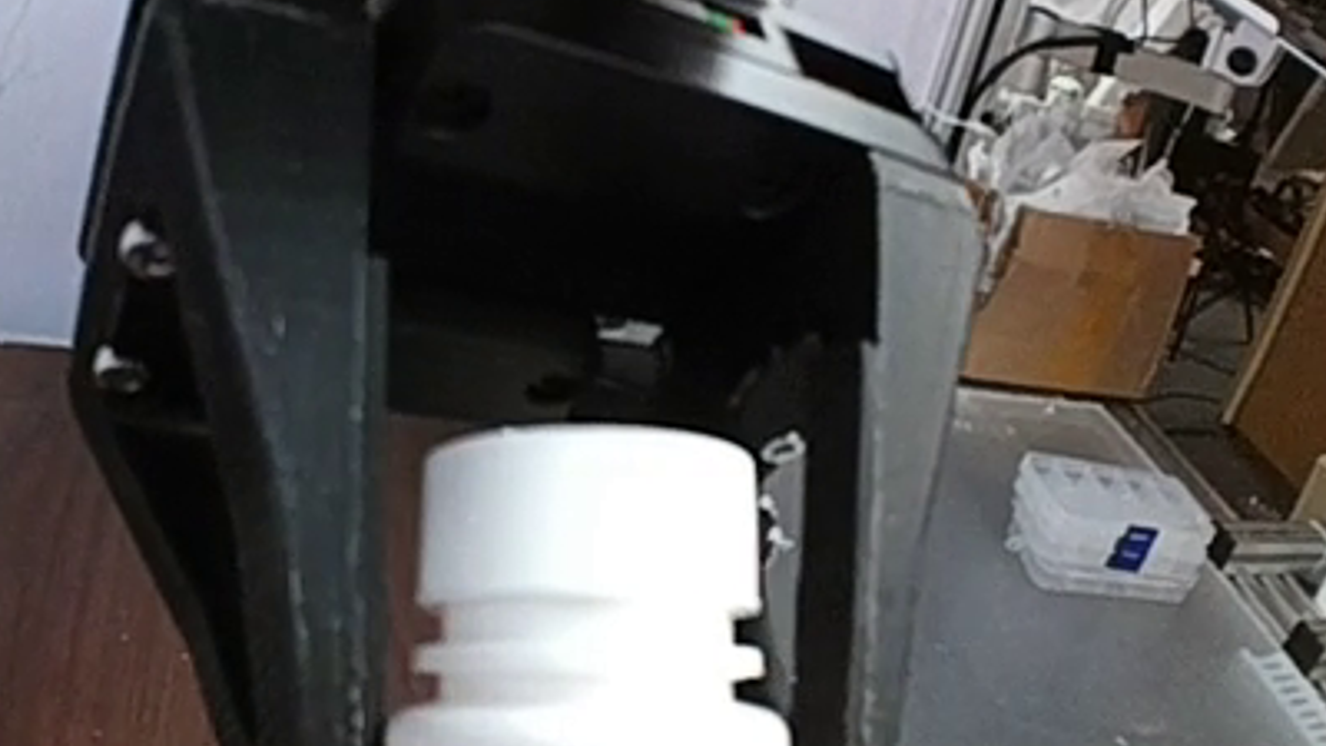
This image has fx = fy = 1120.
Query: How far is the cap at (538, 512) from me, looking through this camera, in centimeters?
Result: 8 cm
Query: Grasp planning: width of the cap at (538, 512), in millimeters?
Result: 13 mm
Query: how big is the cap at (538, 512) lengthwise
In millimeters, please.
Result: 27 mm
